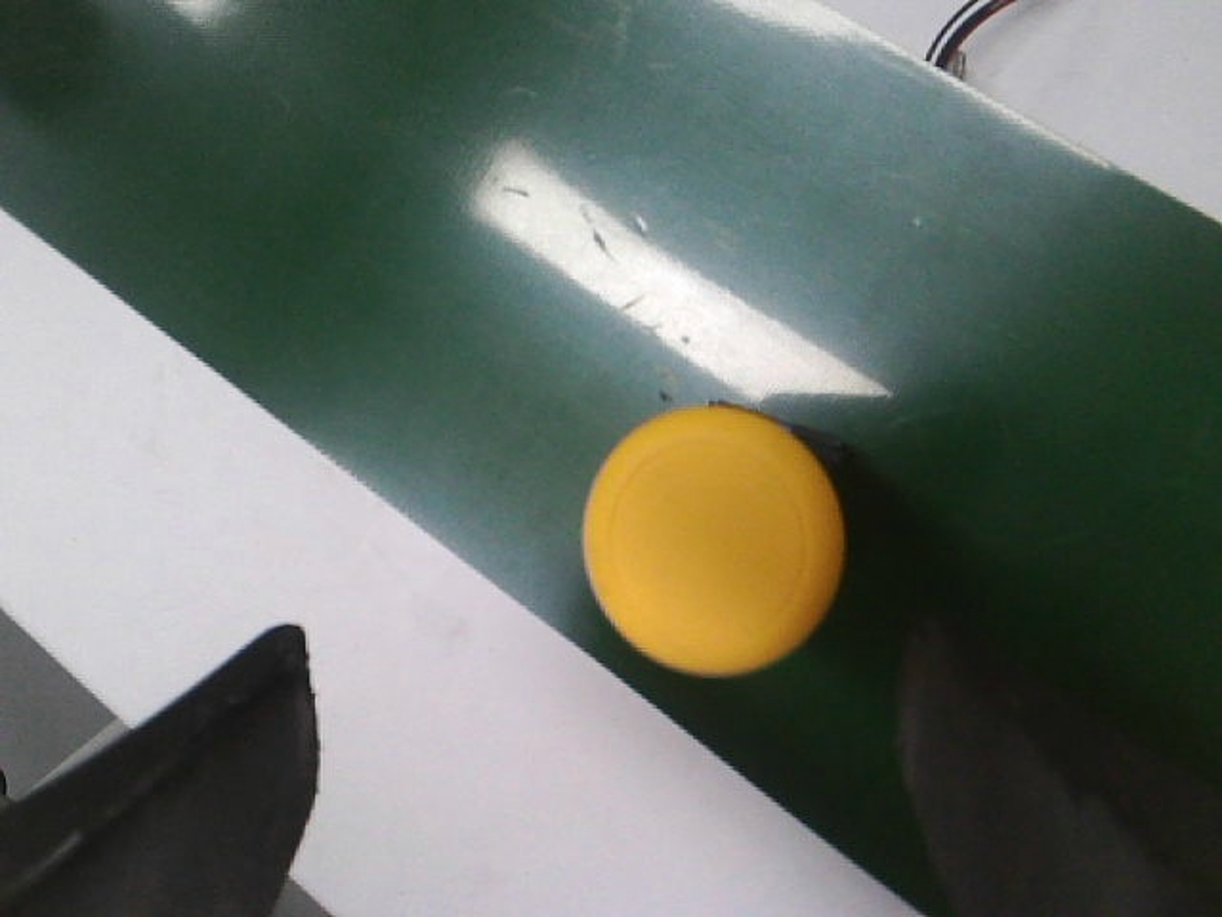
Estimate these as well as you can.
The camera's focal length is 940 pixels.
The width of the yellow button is 3.6 cm.
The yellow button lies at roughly 13.1 cm from the camera.
